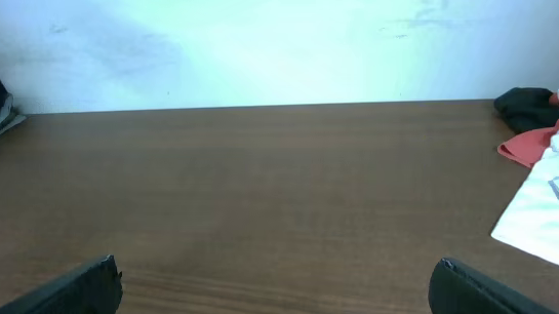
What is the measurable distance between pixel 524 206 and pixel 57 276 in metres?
0.495

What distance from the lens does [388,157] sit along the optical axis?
45.8 centimetres

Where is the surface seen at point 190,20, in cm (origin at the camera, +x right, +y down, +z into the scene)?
(-15.8, -24.2, 58.0)

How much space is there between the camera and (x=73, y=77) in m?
0.684

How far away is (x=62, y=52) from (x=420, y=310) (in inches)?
29.58

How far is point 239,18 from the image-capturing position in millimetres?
567

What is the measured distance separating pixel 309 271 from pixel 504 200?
230 mm

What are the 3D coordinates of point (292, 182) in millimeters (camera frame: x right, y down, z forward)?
(17, 32, 436)

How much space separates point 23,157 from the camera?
58.2 centimetres

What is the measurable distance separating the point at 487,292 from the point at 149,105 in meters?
0.710

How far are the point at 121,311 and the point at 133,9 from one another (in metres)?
0.507

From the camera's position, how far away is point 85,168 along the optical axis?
523 millimetres

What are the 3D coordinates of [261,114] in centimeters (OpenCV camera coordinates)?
(-3.4, -7.9, 61.6)

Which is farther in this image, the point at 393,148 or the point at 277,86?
the point at 277,86

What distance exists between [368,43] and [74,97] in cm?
62.0

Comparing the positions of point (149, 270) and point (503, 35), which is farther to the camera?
point (503, 35)

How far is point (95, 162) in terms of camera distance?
21.07 inches

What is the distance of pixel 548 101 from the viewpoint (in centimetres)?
47.8

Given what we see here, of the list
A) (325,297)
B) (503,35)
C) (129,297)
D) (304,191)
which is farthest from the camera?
(503,35)

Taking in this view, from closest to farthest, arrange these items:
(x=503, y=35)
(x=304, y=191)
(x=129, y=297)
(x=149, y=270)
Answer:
(x=129, y=297)
(x=149, y=270)
(x=304, y=191)
(x=503, y=35)

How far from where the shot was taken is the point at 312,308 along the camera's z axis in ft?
0.940

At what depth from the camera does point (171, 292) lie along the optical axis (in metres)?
0.314

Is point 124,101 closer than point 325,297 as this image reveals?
No
